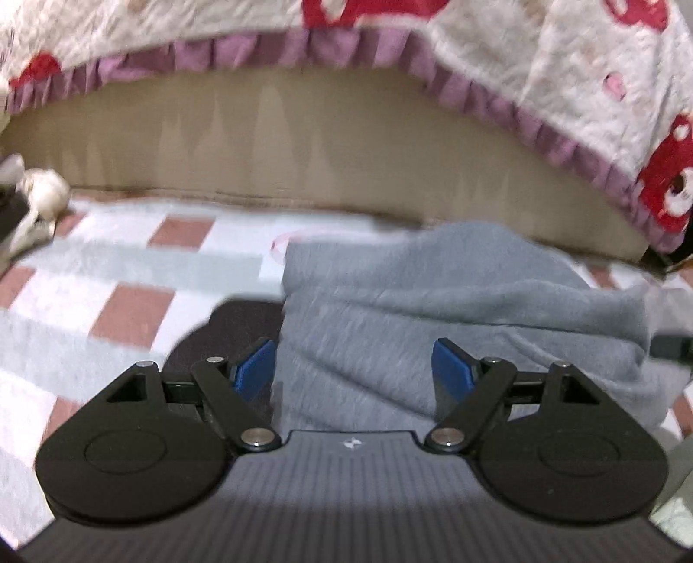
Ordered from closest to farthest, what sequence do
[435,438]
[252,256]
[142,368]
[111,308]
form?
[435,438] < [142,368] < [111,308] < [252,256]

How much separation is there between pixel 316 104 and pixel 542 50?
11.63 inches

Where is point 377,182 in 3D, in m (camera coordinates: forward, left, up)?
(0.408, -0.033, 0.121)

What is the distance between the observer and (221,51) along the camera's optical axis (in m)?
0.295

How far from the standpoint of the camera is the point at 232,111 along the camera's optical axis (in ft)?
1.150

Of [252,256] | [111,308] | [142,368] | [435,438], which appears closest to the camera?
[435,438]

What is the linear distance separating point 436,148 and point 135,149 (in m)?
0.425

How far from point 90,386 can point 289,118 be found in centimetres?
36.1

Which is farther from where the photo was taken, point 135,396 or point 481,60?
point 481,60

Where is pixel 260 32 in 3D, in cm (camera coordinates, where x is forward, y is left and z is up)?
(29.1, 10.8, 28.7)

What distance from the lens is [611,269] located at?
451 mm

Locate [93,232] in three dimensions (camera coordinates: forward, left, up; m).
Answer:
(0.329, 0.347, 0.057)

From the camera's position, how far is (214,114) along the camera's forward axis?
13.85 inches

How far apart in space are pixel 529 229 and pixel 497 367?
1.345 feet

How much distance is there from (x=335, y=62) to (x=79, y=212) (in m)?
0.430

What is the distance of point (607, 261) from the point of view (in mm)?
459

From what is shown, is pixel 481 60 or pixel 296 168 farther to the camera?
pixel 296 168

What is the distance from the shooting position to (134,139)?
0.361m

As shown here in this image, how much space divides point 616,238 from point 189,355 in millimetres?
646

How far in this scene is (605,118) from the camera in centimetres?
29.8

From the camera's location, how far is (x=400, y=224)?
0.441m

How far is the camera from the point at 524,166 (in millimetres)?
373
